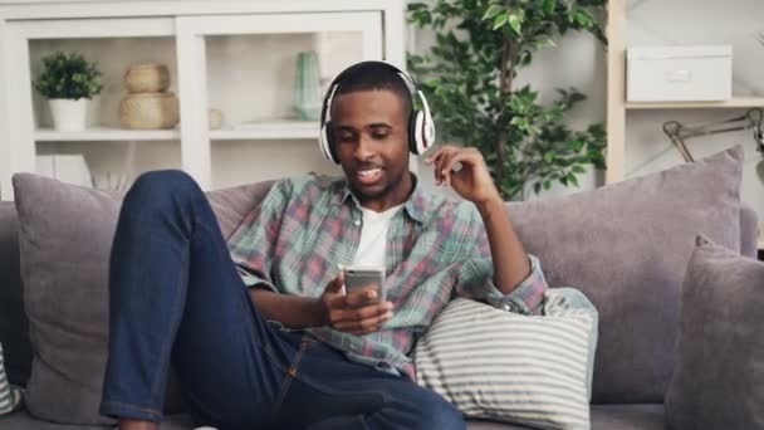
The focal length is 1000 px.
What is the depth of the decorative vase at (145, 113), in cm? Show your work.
Opposite edges: (118, 111), (178, 110)
Real span: about 17.0 cm
Span in pixels = sqrt((178 - 118)^2 + (111 - 110)^2) = 60 px
Distance from the camera = focal length * real span / span in pixels = 1000 * 17.0 / 60 = 283.3 cm
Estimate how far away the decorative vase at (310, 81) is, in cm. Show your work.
Opposite edges: (310, 51), (307, 121)
Real span: about 19.6 cm
Span in pixels = sqrt((310 - 307)^2 + (121 - 51)^2) = 70 px
Distance from the camera = focal length * real span / span in pixels = 1000 * 19.6 / 70 = 280.0 cm
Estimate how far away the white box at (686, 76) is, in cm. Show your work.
Opposite edges: (626, 72), (731, 72)
Real span: about 27.6 cm
Span in pixels = 731 - 626 = 105 px
Distance from the camera = focal length * real span / span in pixels = 1000 * 27.6 / 105 = 262.9 cm
